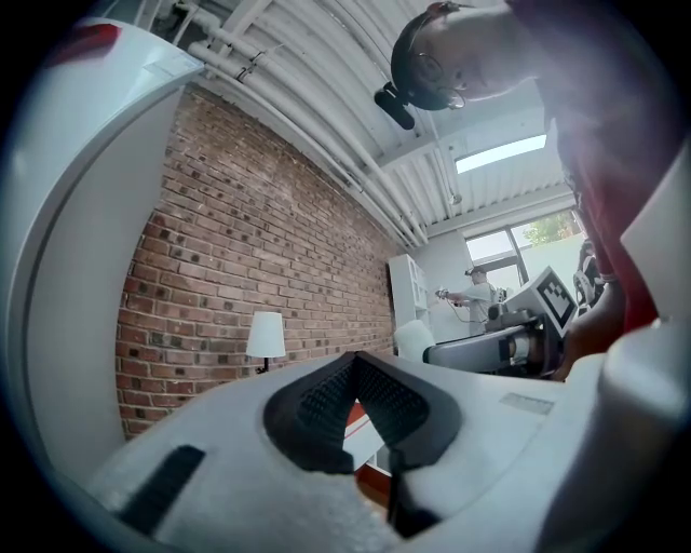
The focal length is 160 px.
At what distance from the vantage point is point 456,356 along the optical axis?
5.00 inches

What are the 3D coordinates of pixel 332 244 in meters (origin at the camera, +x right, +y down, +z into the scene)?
(-0.139, -0.261, 1.441)

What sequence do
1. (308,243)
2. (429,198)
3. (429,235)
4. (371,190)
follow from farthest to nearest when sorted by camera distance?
1. (429,235)
2. (429,198)
3. (371,190)
4. (308,243)

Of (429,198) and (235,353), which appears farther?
(429,198)

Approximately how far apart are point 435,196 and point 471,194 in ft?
2.64

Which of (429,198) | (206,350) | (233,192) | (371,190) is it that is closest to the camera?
(206,350)

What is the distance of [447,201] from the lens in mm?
2839

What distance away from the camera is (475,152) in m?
1.52

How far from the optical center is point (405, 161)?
1895 mm

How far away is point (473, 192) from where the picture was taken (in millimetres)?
2573

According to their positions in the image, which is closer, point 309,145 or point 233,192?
point 233,192

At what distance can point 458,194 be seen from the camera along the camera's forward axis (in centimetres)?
261.5

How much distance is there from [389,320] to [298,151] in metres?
2.23

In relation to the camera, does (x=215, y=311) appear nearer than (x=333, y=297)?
Yes

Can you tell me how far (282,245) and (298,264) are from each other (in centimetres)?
16.5

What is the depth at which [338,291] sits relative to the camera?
1369 millimetres

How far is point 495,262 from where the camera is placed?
9.513ft

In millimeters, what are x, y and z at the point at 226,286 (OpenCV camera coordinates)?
(-579, 63, 672)

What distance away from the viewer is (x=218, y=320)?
60.9 centimetres

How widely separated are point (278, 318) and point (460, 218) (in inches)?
161.59

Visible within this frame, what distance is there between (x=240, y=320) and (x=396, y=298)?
6.705 ft

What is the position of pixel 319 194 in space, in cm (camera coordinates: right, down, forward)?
(-27.0, -74.7, 144.4)

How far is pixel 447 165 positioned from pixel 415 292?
211.2 centimetres
